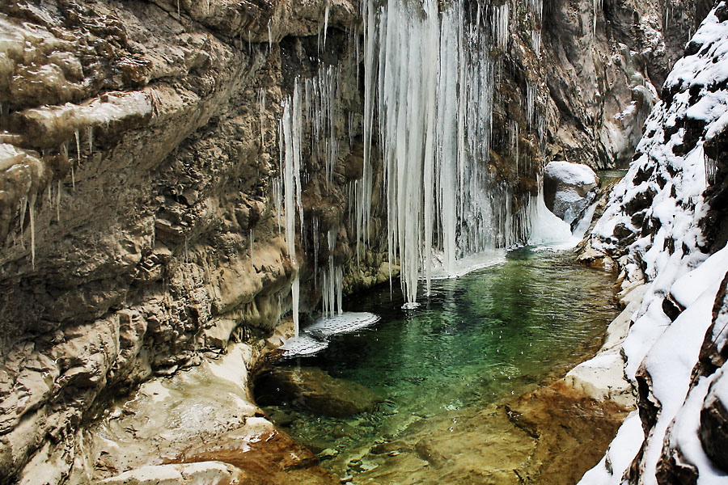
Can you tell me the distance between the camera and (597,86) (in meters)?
26.5

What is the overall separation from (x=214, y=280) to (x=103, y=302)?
1.91 m

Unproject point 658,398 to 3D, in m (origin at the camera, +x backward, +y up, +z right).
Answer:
(-2.21, -0.71, 1.34)

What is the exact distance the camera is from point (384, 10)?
9.17 metres

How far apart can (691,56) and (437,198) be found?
22.3 ft

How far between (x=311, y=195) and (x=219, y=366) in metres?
3.56

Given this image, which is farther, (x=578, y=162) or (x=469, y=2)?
(x=578, y=162)

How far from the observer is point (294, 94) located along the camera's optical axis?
7.92 meters

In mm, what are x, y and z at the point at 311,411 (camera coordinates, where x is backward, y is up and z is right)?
(-5855, -2053, -642)

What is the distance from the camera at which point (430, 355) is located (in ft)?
25.4

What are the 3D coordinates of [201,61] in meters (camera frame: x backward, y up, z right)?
(-5.65, 2.12, -1.90)

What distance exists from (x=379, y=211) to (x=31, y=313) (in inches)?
331

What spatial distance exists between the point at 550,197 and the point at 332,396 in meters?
18.6

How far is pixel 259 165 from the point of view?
7.37 metres

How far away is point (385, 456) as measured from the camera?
477 centimetres

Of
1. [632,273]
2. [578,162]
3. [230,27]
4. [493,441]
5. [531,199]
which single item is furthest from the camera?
[578,162]

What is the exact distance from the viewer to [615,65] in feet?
92.2

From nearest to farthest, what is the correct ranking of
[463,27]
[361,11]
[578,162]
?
[361,11]
[463,27]
[578,162]

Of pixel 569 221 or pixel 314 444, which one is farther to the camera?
pixel 569 221

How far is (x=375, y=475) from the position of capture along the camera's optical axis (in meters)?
4.41

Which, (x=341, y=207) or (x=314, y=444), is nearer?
(x=314, y=444)

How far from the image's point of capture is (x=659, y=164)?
34.0 feet

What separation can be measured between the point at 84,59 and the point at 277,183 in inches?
147
